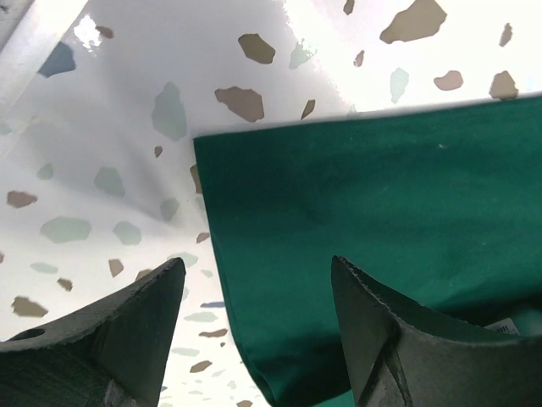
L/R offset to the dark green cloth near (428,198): Right 8.3 cm
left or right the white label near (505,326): Right
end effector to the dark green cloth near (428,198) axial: 2.9 cm
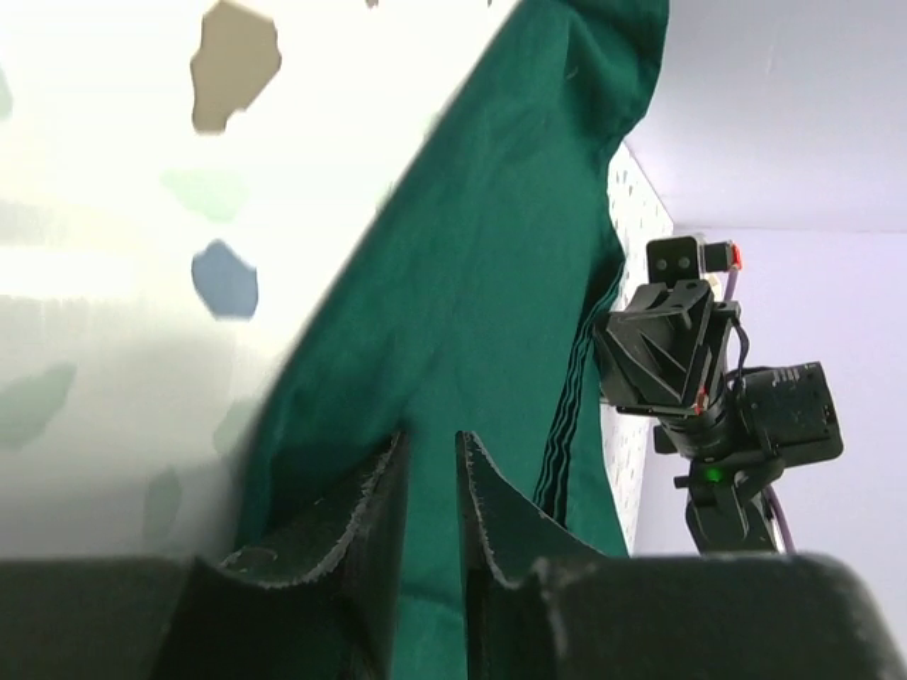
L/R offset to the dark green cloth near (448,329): Right 0.4 cm
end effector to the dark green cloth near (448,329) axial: 3.4 cm
